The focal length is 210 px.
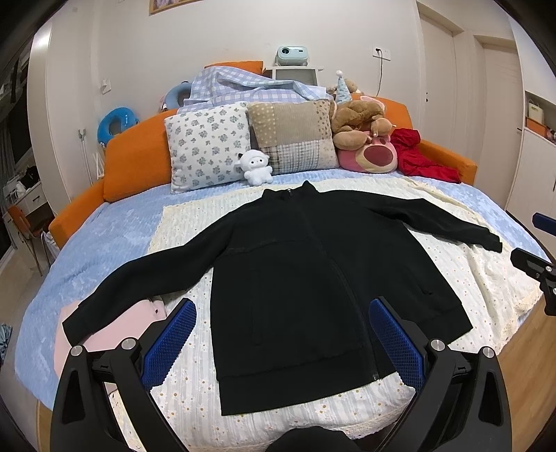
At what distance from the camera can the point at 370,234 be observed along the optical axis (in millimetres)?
528

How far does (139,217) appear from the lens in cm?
76.4

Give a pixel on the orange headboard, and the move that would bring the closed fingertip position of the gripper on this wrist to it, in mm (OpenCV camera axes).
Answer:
(136,156), offset (-779, -476, 779)

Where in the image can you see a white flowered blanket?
[469, 278]

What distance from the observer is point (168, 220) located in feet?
2.331

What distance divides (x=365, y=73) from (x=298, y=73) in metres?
0.547

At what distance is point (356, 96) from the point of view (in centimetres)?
99.8

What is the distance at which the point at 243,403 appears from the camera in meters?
0.248

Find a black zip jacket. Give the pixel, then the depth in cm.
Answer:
(288, 278), 43.8 cm

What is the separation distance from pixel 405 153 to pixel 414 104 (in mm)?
849

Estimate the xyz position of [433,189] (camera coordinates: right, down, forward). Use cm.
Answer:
(66.6, -21.1, 73.7)

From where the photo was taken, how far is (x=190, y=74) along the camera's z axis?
3.256 feet

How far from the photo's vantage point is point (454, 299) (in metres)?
0.322

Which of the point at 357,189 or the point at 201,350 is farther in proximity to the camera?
the point at 357,189

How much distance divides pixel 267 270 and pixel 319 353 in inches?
8.49

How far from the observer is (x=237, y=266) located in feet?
1.593

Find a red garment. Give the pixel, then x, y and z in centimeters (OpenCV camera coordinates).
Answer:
(417, 156), at (78.2, -46.3, 97.3)

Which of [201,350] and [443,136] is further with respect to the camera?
[443,136]

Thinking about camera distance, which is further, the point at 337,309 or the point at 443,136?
the point at 443,136

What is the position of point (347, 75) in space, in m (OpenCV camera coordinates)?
(0.469, -1.128, 1.110)

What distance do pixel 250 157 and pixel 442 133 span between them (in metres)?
1.965
